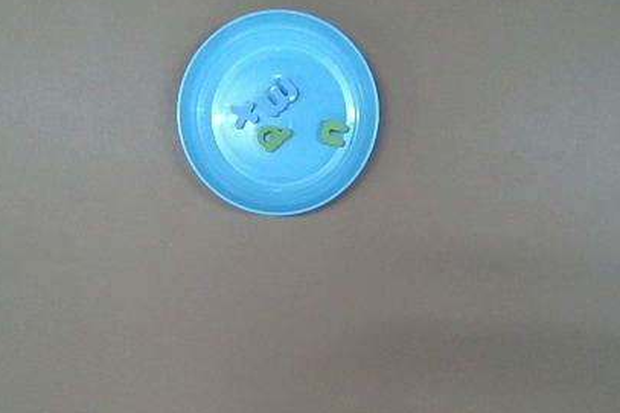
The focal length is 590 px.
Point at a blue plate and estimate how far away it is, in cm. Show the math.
Location: (276, 104)
Edge pixels: (278, 11), (278, 214)
Size in the image = 214 − 11 = 203 px
Actual size ≈ 19.8 cm
Distance from the camera = focal length × actual size / size in the image = 590 × 19.8 / 203 = 57.5 cm
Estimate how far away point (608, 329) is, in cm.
62.9
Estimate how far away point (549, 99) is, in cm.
59.8
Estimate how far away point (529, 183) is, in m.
0.61
